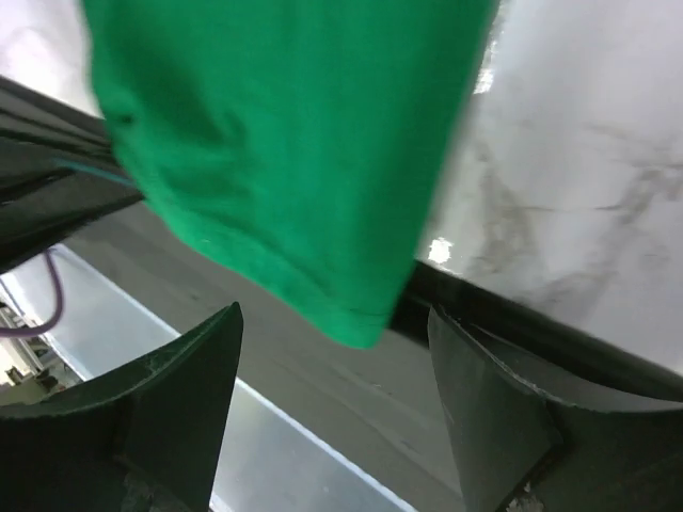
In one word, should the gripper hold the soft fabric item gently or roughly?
Gently
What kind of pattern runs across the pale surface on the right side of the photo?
Grey marble-like veining
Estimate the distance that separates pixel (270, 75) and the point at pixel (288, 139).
about 1.9 cm
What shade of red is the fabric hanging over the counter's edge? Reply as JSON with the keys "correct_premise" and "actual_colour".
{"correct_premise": false, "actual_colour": "green"}
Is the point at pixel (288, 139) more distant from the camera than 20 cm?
no
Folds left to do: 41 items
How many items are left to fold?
There are 41 items left to fold.
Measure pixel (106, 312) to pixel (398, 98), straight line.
about 39.2 cm
